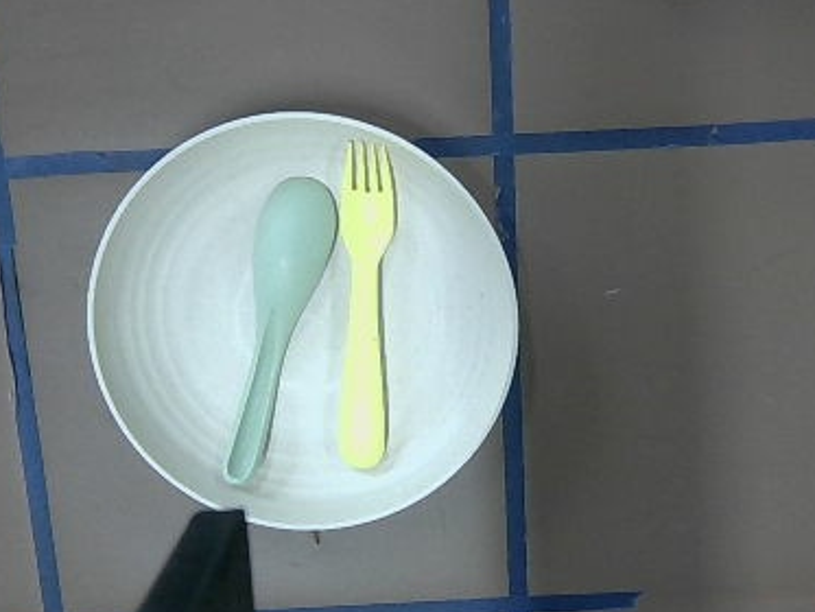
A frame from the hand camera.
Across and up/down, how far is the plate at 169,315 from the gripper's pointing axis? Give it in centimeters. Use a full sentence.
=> To line the gripper up with the plate at 169,315 in its own frame, it should move 16.9 cm to the left and 4.5 cm down.
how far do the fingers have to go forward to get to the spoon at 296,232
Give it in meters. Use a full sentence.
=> Along the gripper's pointing direction, the spoon at 296,232 lies ahead of the fingertips by 0.320 m.
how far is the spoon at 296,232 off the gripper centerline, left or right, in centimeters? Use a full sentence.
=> The arm's lateral step to align the jaws with the spoon at 296,232 is 10.5 cm to the left.
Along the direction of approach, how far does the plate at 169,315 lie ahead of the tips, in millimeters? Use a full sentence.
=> The along-axis distance from the fingertips to the plate at 169,315 works out to 327 mm.
